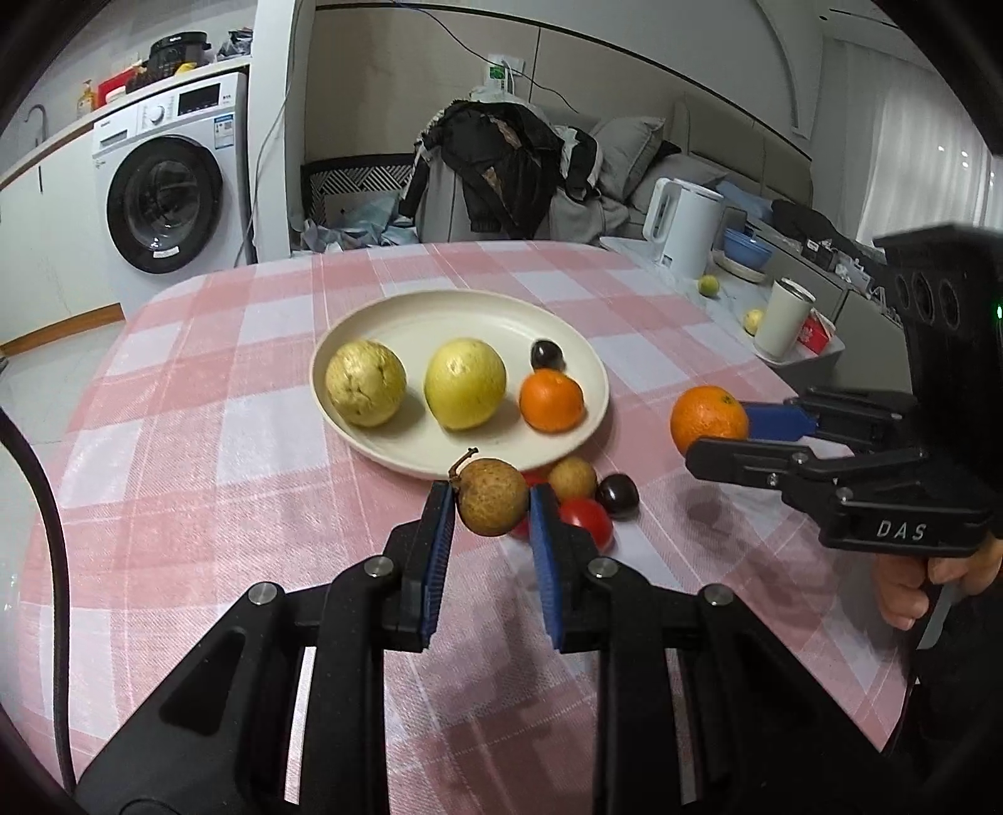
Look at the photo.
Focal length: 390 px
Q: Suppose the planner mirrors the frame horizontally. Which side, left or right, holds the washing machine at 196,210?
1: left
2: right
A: 2
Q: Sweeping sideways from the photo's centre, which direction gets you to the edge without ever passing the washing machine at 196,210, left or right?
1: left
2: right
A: 2
